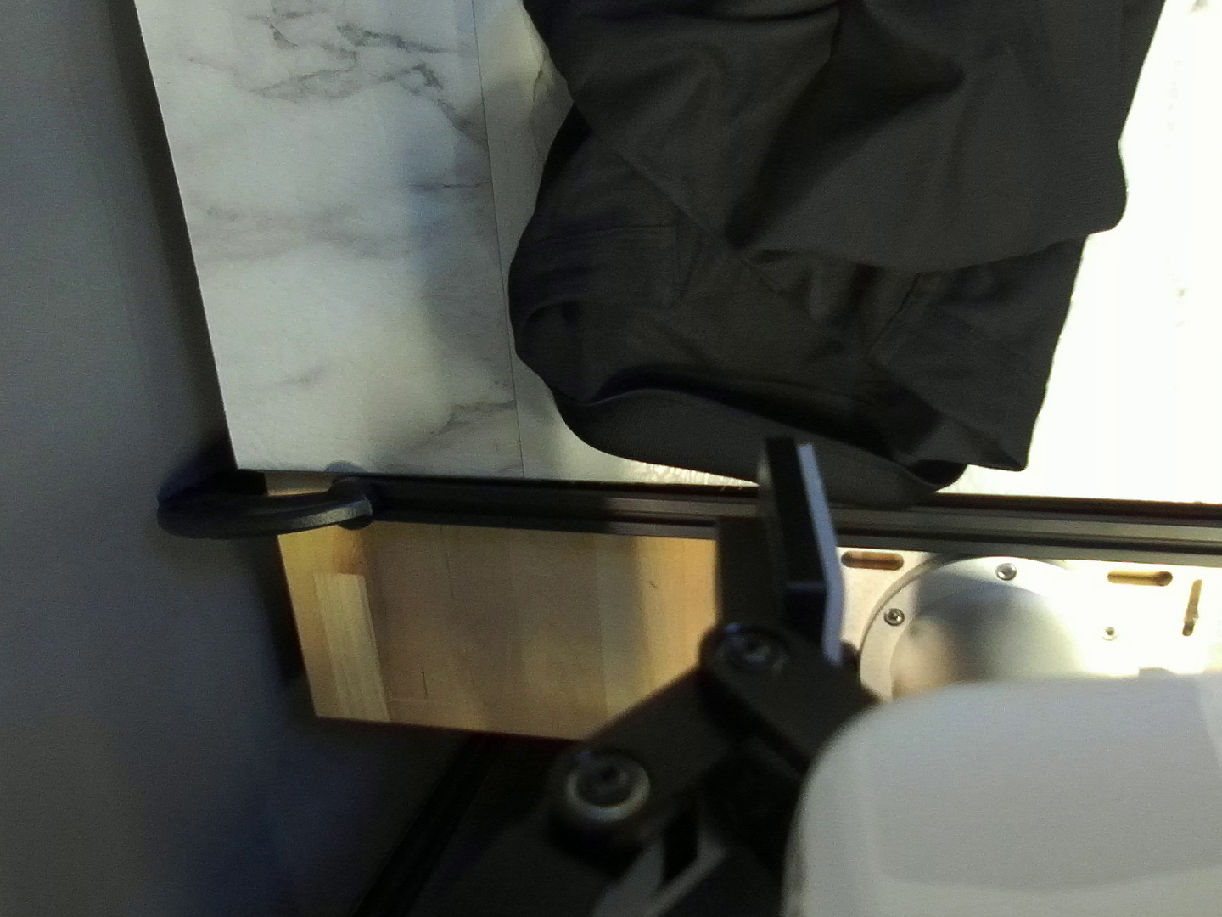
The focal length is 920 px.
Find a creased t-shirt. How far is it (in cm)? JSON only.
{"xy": [834, 182], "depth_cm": 33.1}
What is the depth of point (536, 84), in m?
0.382
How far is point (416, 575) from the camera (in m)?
0.495
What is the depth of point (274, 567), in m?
0.555
